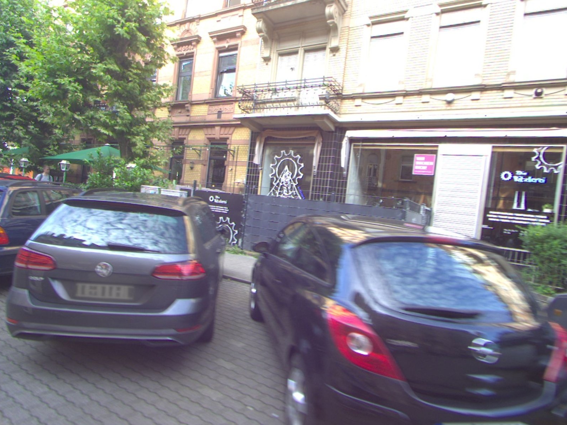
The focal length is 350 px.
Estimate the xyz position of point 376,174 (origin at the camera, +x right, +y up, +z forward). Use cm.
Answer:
(421, 167, 1601)

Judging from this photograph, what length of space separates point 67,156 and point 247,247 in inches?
419

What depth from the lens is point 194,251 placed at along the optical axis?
3.02m

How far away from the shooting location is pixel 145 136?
12.8m

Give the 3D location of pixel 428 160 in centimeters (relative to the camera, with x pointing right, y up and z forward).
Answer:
(438, 151, 1063)

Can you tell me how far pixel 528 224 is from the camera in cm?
919

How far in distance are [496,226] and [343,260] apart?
363 inches

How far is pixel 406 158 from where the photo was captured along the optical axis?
16.2 m

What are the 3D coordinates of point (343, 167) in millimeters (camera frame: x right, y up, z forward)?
(1989, 1430, 11638)

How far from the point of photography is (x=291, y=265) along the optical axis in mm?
3023

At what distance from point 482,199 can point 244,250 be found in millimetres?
6694

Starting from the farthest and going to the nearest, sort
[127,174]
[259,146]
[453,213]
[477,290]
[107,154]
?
[107,154] → [259,146] → [127,174] → [453,213] → [477,290]

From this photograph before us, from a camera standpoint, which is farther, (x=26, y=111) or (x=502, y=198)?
(x=26, y=111)

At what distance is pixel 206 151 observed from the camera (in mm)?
14995

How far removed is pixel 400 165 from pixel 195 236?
14.1 m

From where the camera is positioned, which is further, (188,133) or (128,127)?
(188,133)

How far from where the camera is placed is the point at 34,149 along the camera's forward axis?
15.3 metres

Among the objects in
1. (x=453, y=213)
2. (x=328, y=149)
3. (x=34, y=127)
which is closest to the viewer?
(x=453, y=213)

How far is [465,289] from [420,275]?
0.61 meters

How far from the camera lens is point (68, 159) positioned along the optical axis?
1593cm

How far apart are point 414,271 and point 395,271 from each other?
22 centimetres

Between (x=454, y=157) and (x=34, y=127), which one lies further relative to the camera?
(x=34, y=127)

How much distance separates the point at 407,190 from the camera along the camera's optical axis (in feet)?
52.4
